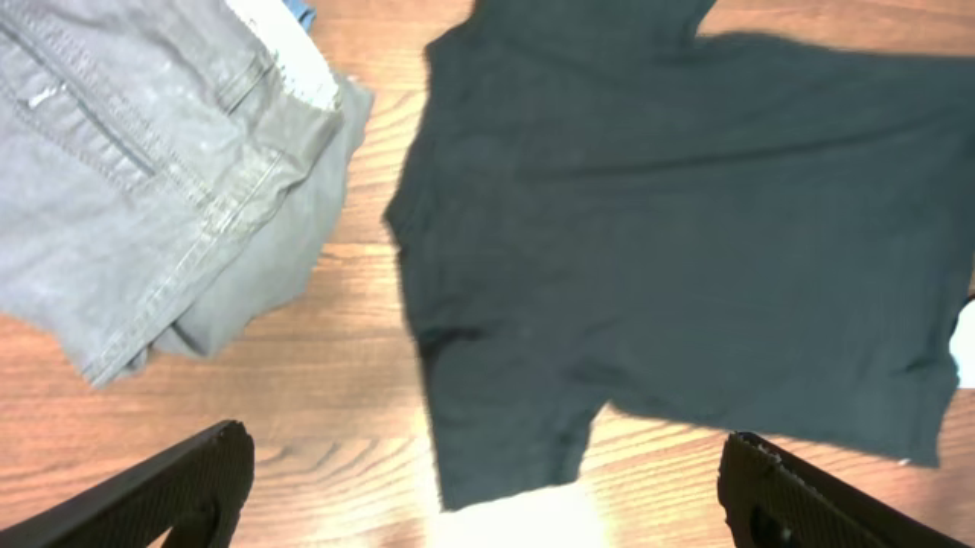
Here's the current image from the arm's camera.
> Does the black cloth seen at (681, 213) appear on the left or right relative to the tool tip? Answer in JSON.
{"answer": "right"}
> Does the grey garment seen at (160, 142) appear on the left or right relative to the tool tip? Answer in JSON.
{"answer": "left"}
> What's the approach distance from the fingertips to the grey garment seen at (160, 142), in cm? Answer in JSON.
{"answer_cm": 21.5}
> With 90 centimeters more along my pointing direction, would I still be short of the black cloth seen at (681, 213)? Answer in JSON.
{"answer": false}
